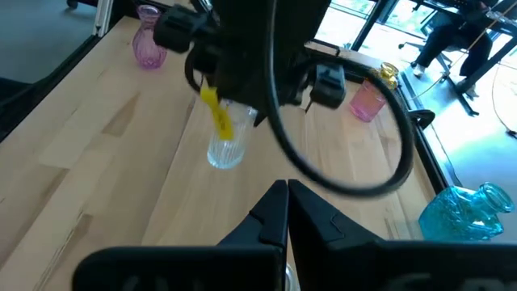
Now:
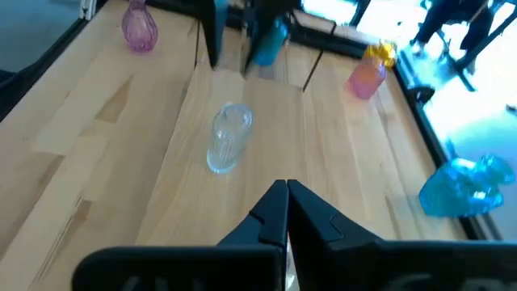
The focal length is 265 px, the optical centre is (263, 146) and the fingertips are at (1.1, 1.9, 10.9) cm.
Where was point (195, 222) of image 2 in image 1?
[196, 236]
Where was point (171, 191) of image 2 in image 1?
[174, 207]
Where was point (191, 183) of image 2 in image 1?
[194, 199]
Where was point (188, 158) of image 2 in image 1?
[192, 173]
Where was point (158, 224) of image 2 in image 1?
[161, 238]
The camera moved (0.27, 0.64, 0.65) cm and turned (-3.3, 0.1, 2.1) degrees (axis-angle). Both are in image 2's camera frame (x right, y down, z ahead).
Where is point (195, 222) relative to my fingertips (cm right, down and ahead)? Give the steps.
Same point in image 1: (196, 236)
Lens distortion: small
Without the rotation = (196, 236) rotated by (3.3, -0.1, -2.1) degrees = (200, 222)
Shift in x = 200 - 195 = 5 px, too small to triangulate
Depth by eye ≈ 29.4 cm
Right of the camera = (x - centre x) · depth / focal length = (195 - 263) · 29.4 / 265 = -7.5 cm
Down from the camera = (y - centre y) · depth / focal length = (222 - 146) · 29.4 / 265 = 8.4 cm
Offset = (right, down, depth) - fingertips = (-7.5, 8.4, 29.4) - (1.1, 1.9, 10.9) = (-8.6, 6.5, 18.5) cm
If I closed now, would that point be between the fingertips? no
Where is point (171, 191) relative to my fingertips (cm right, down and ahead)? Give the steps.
Same point in image 1: (174, 207)
Lens distortion: small
Without the rotation = (174, 207) rotated by (3.3, -0.1, -2.1) degrees = (177, 194)
Shift in x = 177 - 171 = 6 px, too small to triangulate
Depth by eye ≈ 30.8 cm
Right of the camera = (x - centre x) · depth / focal length = (171 - 263) · 30.8 / 265 = -10.7 cm
Down from the camera = (y - centre y) · depth / focal length = (191 - 146) · 30.8 / 265 = 5.2 cm
Offset = (right, down, depth) - fingertips = (-10.7, 5.2, 30.8) - (1.1, 1.9, 10.9) = (-11.8, 3.3, 19.9) cm
If I closed now, would that point be between the fingertips? no
